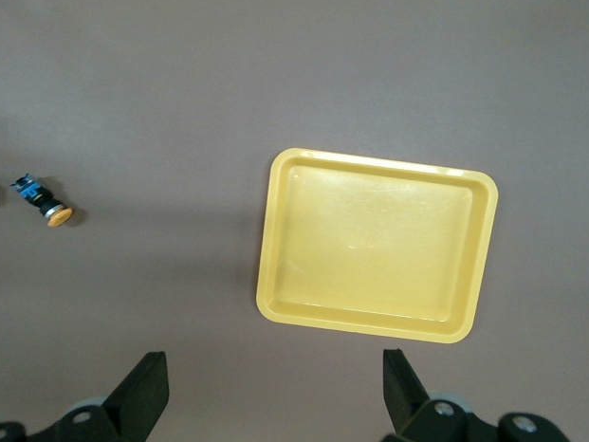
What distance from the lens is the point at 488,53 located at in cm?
52.5

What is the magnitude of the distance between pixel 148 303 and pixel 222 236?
165mm

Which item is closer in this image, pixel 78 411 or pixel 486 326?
pixel 78 411

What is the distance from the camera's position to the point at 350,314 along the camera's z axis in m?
0.57

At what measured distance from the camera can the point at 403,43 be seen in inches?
20.79

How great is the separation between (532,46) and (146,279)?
0.68 meters

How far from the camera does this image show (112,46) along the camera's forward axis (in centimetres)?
54.4

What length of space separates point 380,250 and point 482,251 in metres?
0.15

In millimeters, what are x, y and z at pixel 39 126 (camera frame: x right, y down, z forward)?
(-389, -144, 562)

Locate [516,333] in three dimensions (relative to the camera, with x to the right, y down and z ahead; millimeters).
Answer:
(353, 179, 572)

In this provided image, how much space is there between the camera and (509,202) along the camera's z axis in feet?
1.80

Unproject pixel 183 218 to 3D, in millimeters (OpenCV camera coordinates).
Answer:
(-172, -4, 571)

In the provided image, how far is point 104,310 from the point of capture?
0.59 m

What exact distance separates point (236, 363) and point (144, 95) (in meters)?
0.44

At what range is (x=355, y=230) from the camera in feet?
1.85

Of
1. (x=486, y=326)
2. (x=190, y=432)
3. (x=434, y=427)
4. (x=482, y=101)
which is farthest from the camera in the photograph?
(x=190, y=432)

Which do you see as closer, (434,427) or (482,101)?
(434,427)

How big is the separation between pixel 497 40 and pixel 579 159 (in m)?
0.22

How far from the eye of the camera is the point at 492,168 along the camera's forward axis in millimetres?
544

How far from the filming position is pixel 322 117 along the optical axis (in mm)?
545

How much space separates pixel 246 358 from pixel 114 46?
519 mm

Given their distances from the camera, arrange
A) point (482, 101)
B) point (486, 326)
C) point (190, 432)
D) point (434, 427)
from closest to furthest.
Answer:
point (434, 427)
point (482, 101)
point (486, 326)
point (190, 432)
